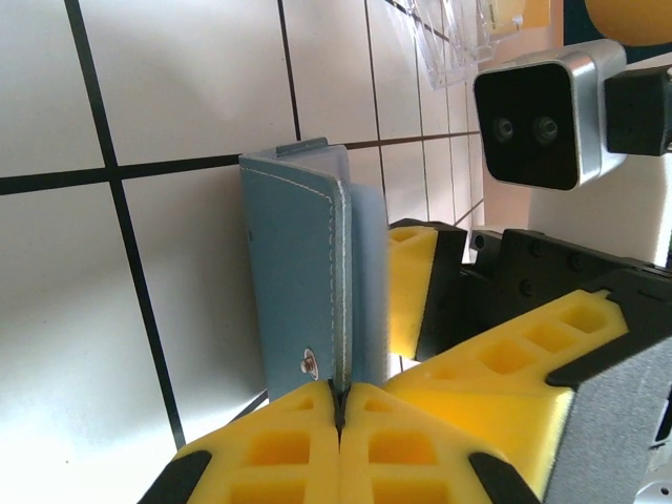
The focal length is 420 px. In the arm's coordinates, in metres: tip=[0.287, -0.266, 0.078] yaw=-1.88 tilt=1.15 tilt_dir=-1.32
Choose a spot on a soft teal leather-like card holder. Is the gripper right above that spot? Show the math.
Soft teal leather-like card holder: at (307, 252)
Going straight down, the gripper lands at: (139, 370)
Offset right in the image: about 0.004 m
Offset up in the image: about 0.036 m
Image right, in the arm's axes = (cos(yaw), sin(yaw)) = (cos(-1.88), sin(-1.88)) = (-0.304, -0.953)
Image up, in the arm's axes = (-sin(yaw), cos(yaw)) = (0.953, -0.304)
Move = offset right * image right + offset up * image up = 0.004 * (-0.304, -0.953) + 0.036 * (0.953, -0.304) = (0.033, -0.015) m
Goal = tip + move = (0.287, -0.266) + (0.033, -0.015) = (0.320, -0.281) m
Length of the move = sqrt(0.033^2 + (-0.015)^2) = 0.036 m
Lined up (within 0.02 m)? 0.036 >= 0.02, so no
